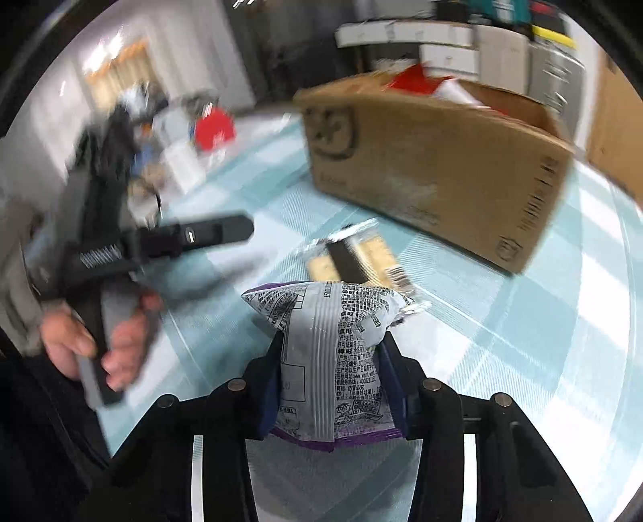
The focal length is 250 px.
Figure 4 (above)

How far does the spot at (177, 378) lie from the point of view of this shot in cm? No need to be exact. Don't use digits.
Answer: Sixteen centimetres
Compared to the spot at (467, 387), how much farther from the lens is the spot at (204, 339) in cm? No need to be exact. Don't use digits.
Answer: Six centimetres
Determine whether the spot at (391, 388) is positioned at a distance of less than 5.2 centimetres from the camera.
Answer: No
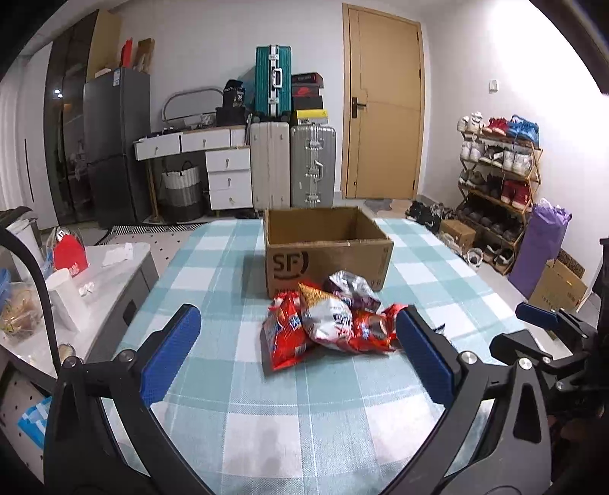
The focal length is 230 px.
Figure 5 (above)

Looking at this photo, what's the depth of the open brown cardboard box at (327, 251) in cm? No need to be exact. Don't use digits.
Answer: Forty-seven centimetres
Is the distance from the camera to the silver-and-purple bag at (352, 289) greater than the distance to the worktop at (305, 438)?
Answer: Yes
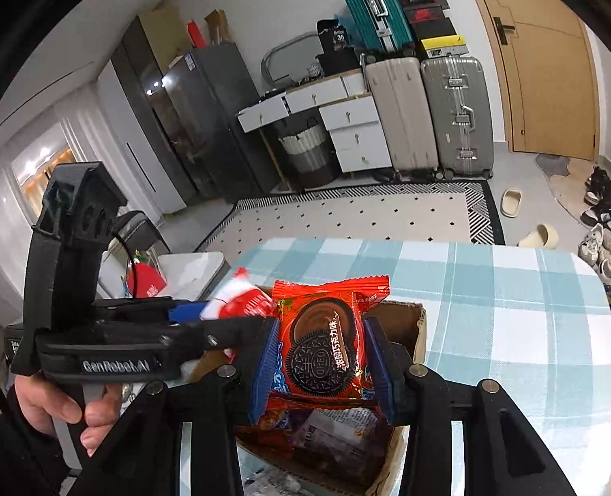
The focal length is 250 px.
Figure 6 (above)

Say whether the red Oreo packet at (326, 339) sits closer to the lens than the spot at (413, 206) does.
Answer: Yes
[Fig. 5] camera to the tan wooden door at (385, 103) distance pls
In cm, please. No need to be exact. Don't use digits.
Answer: Two hundred thirty-nine centimetres
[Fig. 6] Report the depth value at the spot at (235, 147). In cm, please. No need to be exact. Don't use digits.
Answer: Two hundred twenty centimetres
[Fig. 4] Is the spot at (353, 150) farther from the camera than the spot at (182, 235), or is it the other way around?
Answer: The spot at (353, 150)
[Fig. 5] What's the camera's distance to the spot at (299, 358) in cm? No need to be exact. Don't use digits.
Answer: Thirty-five centimetres
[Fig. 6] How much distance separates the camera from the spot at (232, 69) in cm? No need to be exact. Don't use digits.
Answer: One hundred ninety-four centimetres
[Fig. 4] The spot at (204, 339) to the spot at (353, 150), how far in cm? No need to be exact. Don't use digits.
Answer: Nineteen centimetres
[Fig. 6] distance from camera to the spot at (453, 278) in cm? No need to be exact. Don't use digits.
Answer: Thirty-three centimetres
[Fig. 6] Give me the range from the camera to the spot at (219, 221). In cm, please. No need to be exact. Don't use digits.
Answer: Two hundred fifty-two centimetres
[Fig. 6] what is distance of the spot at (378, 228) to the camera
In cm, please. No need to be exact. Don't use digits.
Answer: One hundred thirty-four centimetres
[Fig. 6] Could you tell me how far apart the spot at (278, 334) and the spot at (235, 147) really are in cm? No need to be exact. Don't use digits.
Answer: Two hundred forty-one centimetres
